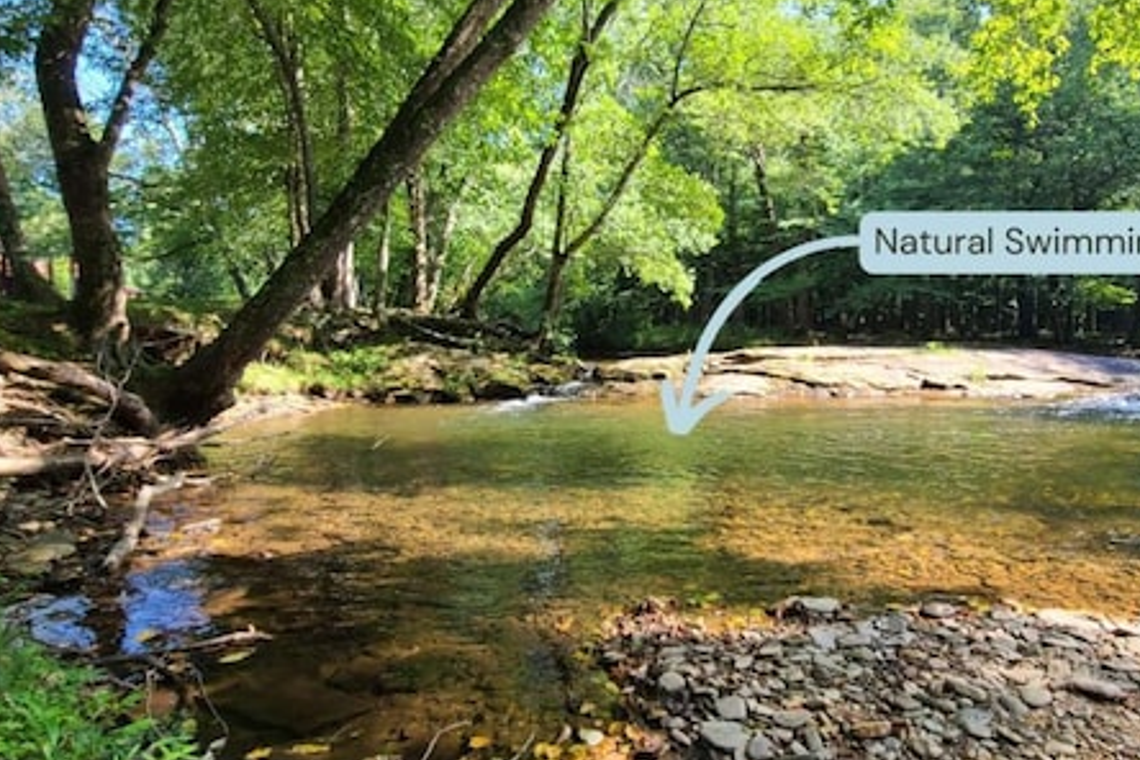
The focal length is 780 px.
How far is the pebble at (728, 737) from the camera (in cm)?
319.4
